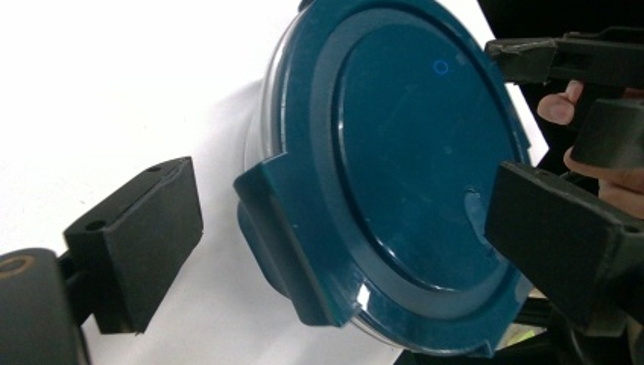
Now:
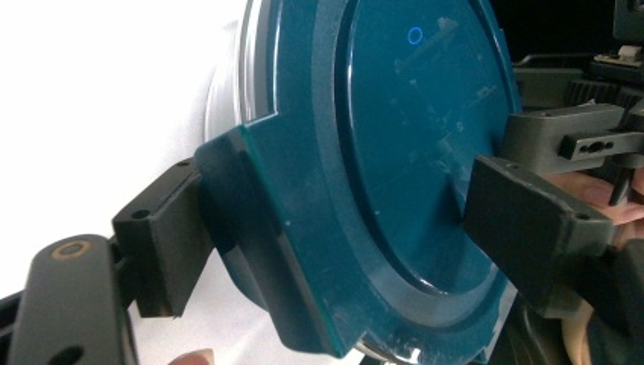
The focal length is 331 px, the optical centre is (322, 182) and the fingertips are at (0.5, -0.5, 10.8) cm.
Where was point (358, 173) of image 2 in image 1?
[352, 194]
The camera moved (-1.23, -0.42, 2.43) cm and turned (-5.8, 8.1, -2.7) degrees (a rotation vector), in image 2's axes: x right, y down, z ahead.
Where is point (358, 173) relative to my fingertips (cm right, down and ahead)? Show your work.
Match in image 1: (352, 194)
Lens distortion: small
Without the rotation = (352, 194) rotated by (5.8, -8.1, 2.7) degrees = (305, 161)
Shift in x = 305 - 358 = -53 px
Pixels from centre = 305 - 322 = -17 px
Depth = (focal length · move right - pixels from centre · move ahead) / shift = (331 · (-1.23) - (-17) · 2.43) / (-53) = (-407.13 - (-41.31)) / (-53) = -365.82 / (-53) = 6.9 cm
Right of the camera = (x - centre x) · depth / focal length = (358 - 322) · 6.9 / 331 = 0.8 cm
Down from the camera = (y - centre y) · depth / focal length = (173 - 182) · 6.9 / 331 = -0.2 cm
Offset = (right, down, depth) - fingertips = (0.8, -0.2, 6.9) - (0.5, -0.5, 10.8) = (0.3, 0.3, -3.9) cm
Is that point where the fingertips would close? maybe
